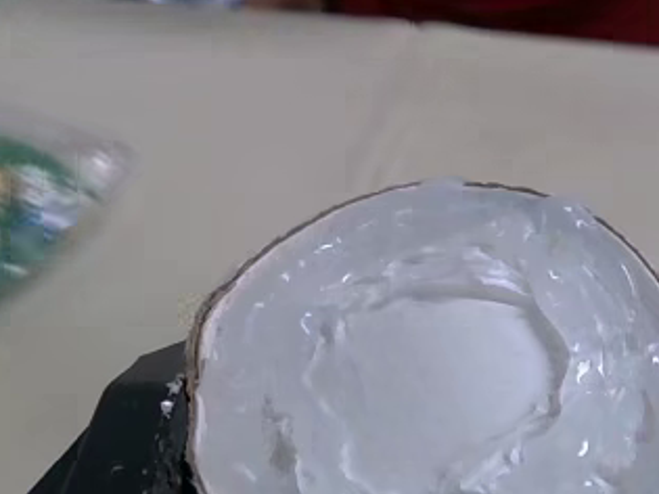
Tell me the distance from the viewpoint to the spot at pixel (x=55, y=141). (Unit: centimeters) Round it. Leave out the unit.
46
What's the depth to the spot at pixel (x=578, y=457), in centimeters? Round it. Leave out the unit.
7
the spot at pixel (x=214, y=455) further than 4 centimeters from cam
yes
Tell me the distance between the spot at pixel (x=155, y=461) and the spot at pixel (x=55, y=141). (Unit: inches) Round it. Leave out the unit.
17
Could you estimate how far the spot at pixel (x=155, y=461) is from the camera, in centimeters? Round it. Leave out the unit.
7
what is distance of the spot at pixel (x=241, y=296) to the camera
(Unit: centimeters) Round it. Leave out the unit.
8
